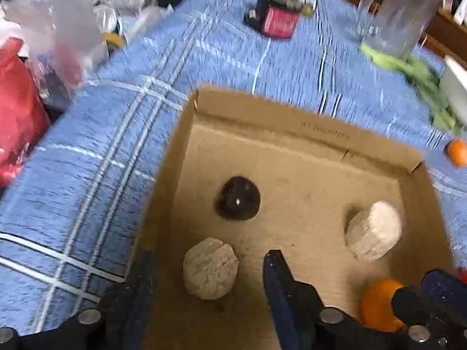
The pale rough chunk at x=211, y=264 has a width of 2.7 cm.
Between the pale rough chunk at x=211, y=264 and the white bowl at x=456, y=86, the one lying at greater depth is the white bowl.
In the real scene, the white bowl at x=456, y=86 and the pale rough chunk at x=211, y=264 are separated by 43.7 cm, point to point.
